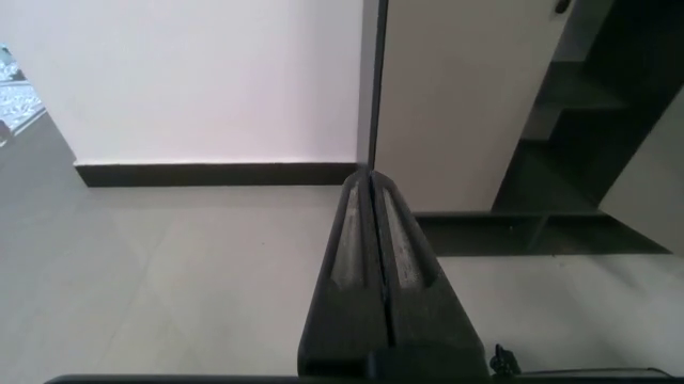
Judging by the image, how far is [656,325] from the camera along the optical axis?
498mm

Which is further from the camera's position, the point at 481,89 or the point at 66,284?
the point at 66,284

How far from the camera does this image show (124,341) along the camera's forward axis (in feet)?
1.575

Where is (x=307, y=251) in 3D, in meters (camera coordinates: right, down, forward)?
(-0.058, 0.092, 0.591)

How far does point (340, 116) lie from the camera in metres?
0.638

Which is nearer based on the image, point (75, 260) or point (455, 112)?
point (455, 112)

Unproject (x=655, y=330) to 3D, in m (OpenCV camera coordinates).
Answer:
(0.446, 0.190, 0.493)

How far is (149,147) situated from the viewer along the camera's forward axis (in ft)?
2.192

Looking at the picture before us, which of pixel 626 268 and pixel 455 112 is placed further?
pixel 626 268

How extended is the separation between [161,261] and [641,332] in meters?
0.728

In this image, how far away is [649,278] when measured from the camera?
552 millimetres

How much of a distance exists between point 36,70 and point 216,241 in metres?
0.402

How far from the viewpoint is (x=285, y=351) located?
0.477 metres

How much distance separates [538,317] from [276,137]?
523 mm

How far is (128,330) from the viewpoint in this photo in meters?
0.491

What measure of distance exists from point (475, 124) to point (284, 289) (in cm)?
35.9

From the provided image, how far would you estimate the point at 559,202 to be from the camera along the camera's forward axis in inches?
20.62

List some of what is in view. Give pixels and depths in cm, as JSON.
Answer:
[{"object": "glossy grey floor", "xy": [160, 278], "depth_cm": 54.9}]
